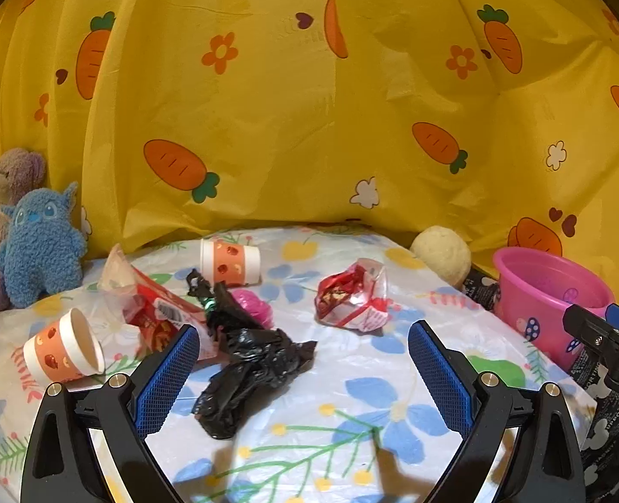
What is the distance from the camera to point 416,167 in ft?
1.789

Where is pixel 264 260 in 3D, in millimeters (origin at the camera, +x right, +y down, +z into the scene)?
(-75, 16, 431)

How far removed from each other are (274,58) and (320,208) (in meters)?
0.281

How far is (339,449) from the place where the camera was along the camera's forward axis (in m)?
0.154

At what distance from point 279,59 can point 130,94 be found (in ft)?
0.830

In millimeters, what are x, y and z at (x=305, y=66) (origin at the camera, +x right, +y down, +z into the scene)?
(-4, -284, 328)

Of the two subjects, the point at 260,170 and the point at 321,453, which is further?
the point at 260,170

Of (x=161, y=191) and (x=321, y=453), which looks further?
(x=161, y=191)

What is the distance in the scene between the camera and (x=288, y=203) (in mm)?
472

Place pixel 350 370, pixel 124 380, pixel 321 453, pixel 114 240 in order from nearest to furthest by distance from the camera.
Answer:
pixel 124 380
pixel 321 453
pixel 350 370
pixel 114 240

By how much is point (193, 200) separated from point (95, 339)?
0.327 metres

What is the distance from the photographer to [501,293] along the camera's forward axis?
0.306 m

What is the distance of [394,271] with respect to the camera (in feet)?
1.306

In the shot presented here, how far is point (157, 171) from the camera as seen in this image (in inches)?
16.22

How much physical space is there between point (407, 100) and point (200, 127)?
1.408 ft

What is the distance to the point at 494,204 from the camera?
1.793 ft

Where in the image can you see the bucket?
(543, 298)

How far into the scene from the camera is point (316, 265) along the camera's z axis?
416 mm
